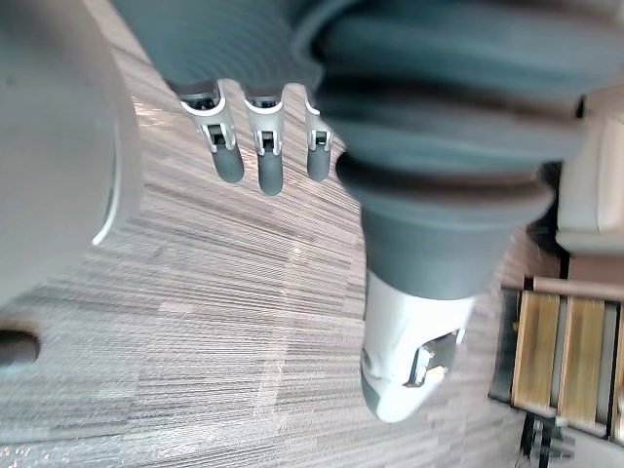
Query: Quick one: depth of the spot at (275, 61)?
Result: 66 mm.
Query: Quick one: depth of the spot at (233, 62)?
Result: 68 mm.
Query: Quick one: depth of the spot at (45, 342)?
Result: 491 mm.
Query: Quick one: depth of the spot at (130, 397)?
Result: 574 mm.
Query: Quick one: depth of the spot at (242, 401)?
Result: 725 mm.
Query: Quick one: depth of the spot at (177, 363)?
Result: 627 mm.
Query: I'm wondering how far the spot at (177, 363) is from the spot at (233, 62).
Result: 694 mm.
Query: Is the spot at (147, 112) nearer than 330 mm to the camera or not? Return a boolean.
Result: False
